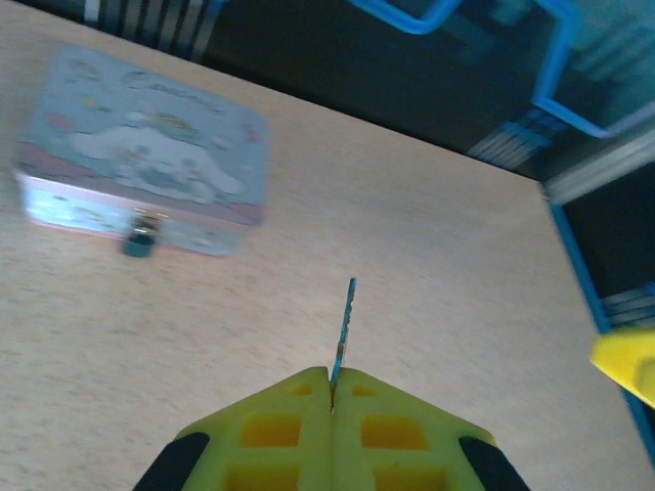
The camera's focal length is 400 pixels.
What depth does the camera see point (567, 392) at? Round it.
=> 60 centimeters
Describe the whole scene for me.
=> A yellow-green gripper points over a pale, speckled tabletop with a thin, jagged metal piece, which looks like a key, between its fingertips. A pastel box with cartoon pictures on its lid sits to the upper left, with a small dark padlock hanging from its front clasp. Beyond the table's edges are dark areas with blue-edged structures, and part of a bright yellow object shows on the right.
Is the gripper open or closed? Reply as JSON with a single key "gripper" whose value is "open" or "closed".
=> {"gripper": "closed"}
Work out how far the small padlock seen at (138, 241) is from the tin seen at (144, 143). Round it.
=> 8 centimeters
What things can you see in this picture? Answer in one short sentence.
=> I can see a decorated box with a small padlock, a yellow-green gripper holding a thin key-like piece, a pale tabletop, some blue-edged structures and a bright yellow object at the right edge.
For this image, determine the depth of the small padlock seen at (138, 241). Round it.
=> 32 centimeters
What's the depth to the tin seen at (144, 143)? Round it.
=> 31 centimeters
